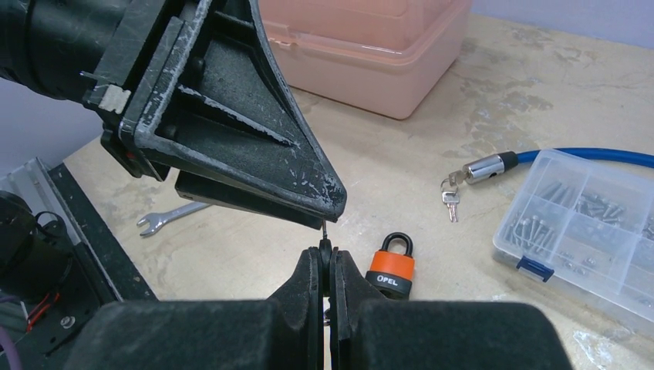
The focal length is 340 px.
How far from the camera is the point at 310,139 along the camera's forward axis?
5.59 inches

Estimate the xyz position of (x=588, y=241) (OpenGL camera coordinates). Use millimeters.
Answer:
(228, -46, -295)

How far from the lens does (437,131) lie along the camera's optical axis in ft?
1.516

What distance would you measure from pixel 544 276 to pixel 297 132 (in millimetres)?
270

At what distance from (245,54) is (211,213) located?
1.133 ft

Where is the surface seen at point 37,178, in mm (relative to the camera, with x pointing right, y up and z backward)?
(-503, 19, -562)

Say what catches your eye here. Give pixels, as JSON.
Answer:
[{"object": "key", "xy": [324, 245]}]

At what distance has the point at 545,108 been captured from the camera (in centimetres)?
45.2

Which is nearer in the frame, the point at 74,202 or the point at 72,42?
the point at 72,42

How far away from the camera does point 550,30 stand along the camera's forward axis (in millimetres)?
554

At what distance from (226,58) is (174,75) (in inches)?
1.15

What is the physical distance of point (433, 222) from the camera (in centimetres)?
38.0

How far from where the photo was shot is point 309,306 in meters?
0.078

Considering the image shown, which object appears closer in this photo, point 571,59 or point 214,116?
point 214,116

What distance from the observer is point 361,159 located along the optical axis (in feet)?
1.501

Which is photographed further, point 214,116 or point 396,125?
point 396,125

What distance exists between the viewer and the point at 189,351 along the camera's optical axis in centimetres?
3.0

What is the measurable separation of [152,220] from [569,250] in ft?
1.589
